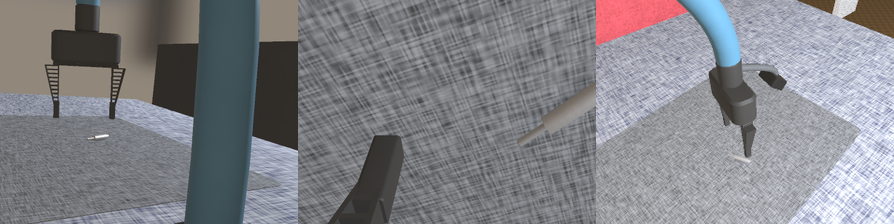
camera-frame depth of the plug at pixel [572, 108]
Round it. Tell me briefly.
About 16 cm from the camera.
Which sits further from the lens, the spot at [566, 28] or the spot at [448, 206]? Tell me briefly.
My answer is the spot at [448, 206].
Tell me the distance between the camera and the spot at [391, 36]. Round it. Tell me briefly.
That's 16 cm.
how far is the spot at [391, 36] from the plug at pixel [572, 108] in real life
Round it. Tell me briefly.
About 9 cm.
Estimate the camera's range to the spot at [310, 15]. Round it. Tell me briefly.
Roughly 15 cm from the viewpoint.
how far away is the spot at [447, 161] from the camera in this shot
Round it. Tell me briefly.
It's about 20 cm away.
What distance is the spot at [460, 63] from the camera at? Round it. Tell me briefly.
The depth is 16 cm.
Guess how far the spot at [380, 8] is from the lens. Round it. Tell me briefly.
Roughly 15 cm from the viewpoint.
